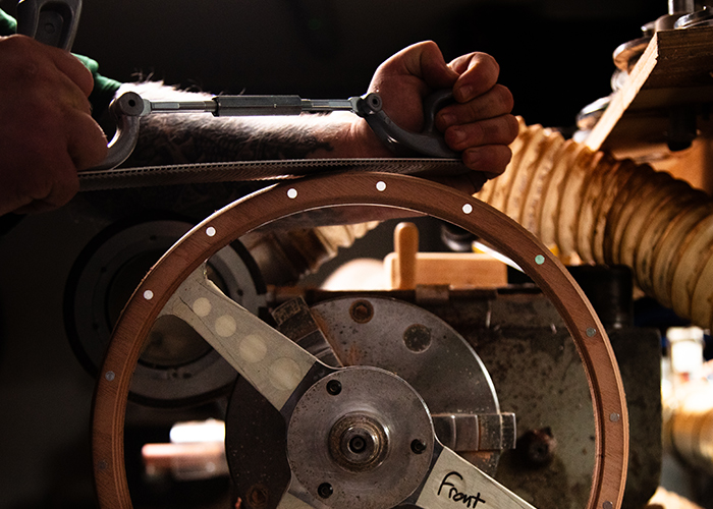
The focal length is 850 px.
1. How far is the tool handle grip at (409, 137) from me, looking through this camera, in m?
0.615
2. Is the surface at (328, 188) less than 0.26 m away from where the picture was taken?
No.
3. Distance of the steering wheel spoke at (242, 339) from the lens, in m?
0.587
